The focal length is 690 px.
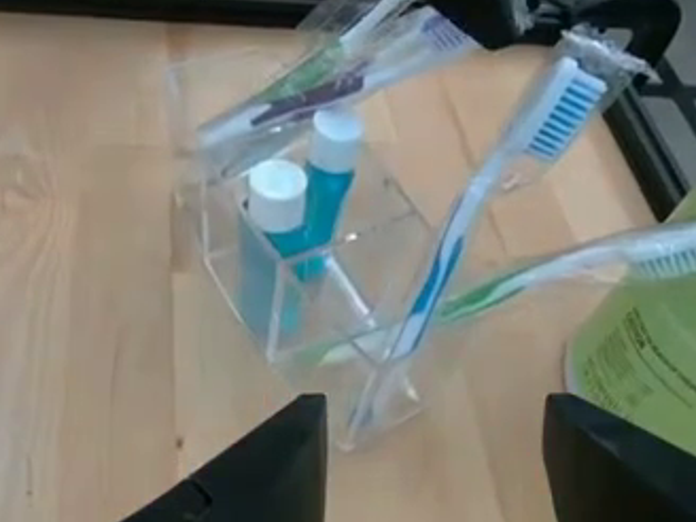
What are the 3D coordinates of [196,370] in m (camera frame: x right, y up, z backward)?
(-0.070, -0.051, -0.318)

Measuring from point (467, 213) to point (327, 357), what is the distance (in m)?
0.12

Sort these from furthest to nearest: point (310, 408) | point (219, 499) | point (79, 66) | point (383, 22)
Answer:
point (79, 66) → point (383, 22) → point (310, 408) → point (219, 499)

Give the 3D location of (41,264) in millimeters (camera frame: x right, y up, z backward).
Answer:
(-150, -2, -339)

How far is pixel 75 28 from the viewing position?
1.490 feet

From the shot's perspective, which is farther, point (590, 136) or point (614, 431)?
point (590, 136)

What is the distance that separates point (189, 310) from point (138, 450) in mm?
74

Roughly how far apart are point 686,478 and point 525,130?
0.464 ft

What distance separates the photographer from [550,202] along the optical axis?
0.43m

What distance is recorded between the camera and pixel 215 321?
1.103 ft

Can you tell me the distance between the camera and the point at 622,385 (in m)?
0.29

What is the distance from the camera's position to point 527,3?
0.25 metres

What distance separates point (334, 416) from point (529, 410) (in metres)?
0.10

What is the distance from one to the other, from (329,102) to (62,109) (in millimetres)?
197

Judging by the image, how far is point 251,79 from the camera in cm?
45.3

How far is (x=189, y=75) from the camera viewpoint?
0.45m

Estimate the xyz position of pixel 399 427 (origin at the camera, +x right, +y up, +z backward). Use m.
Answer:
(0.025, -0.078, -0.316)

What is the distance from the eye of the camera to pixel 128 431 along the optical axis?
11.58 inches

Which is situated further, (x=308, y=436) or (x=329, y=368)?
(x=329, y=368)

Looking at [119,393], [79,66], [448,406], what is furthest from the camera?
[79,66]

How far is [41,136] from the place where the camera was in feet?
1.28

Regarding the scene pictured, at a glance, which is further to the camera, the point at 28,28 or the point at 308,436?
the point at 28,28

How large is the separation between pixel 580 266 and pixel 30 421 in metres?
0.23
